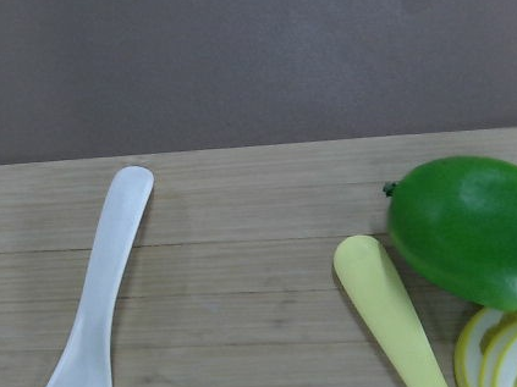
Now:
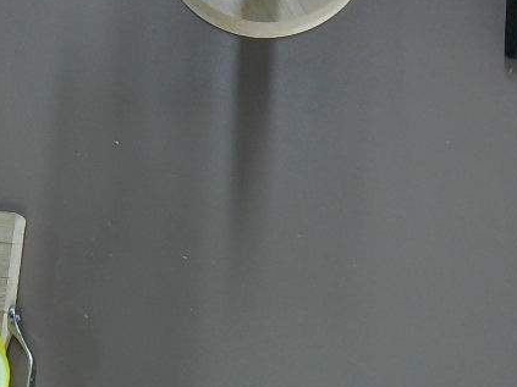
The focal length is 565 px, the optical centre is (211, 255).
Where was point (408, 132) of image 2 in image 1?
out of view
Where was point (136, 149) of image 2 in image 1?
out of view
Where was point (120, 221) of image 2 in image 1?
out of view
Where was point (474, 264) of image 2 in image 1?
out of view
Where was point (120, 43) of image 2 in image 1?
out of view
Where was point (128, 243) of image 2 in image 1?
out of view
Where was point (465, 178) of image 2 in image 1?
out of view
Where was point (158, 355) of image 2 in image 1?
out of view
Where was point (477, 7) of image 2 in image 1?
out of view
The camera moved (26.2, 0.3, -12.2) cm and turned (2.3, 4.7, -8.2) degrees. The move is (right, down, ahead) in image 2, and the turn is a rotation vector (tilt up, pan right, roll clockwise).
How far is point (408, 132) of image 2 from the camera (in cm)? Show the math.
In image 1: out of view, so can't triangulate
Depth ~ 38.2 cm
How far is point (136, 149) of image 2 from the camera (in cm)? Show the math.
In image 1: out of view, so can't triangulate
Depth ~ 38.5 cm
